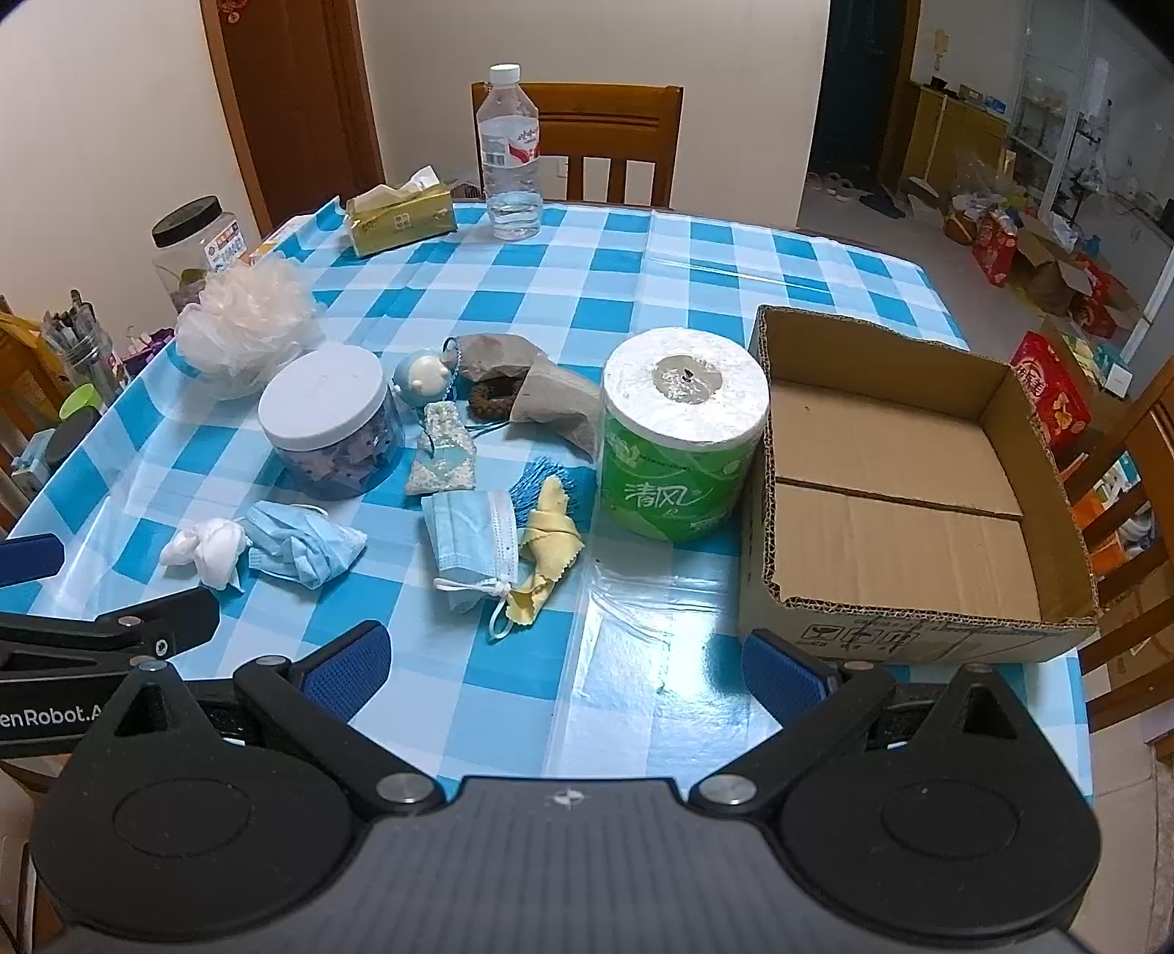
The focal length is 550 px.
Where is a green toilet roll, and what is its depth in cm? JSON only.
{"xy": [687, 398], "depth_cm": 29.0}
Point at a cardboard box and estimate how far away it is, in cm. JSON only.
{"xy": [910, 528], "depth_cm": 33.3}
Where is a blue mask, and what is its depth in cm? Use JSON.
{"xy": [299, 544], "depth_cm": 31.4}
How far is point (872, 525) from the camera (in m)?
0.336
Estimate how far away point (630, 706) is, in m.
0.286
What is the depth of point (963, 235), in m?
2.335
